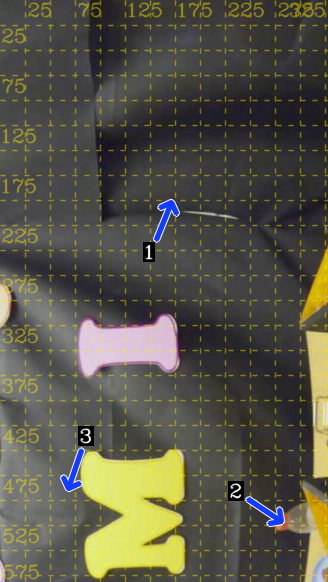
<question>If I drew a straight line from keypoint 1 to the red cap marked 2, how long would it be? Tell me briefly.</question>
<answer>Straight line: 91.7 centimeters.</answer>
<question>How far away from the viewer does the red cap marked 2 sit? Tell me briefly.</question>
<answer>43.2 centimeters from the camera.</answer>
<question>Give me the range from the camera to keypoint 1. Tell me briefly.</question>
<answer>101.5 centimeters or so.</answer>
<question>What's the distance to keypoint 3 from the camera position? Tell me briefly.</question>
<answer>Maybe 71.7 centimeters.</answer>
